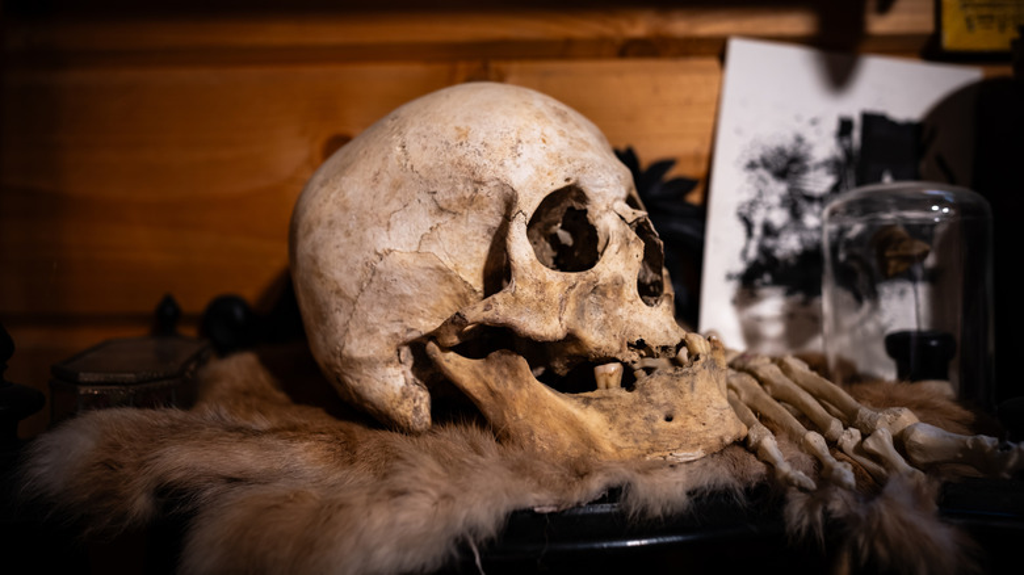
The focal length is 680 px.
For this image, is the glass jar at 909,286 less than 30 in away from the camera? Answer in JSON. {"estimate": true}
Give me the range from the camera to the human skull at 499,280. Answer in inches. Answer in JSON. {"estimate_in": 11.6}
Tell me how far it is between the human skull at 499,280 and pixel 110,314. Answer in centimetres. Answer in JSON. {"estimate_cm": 29.8}
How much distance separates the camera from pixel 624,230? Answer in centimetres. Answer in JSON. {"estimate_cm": 29.5}
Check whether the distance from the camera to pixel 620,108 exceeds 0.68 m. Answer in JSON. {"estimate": false}
